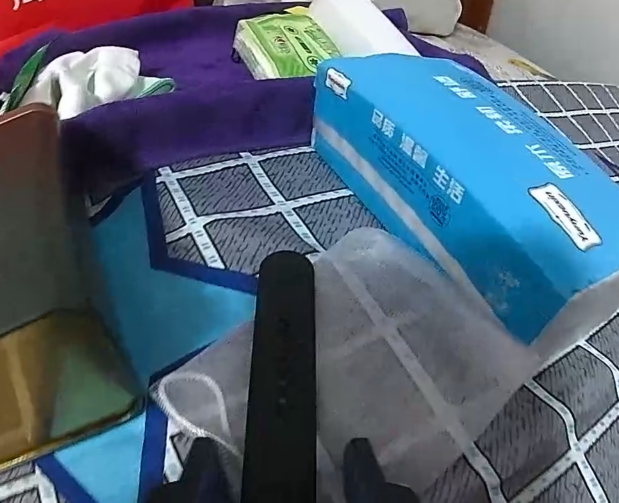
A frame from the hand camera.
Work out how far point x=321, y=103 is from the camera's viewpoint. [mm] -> Depth: 203 millimeters.
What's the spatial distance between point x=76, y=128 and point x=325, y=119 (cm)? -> Around 12 centimeters, point to point.
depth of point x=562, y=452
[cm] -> 12 centimeters.
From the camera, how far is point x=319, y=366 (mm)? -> Close to 136 millimeters.
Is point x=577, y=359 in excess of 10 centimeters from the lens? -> Yes.
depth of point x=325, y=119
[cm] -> Close to 20 centimeters.
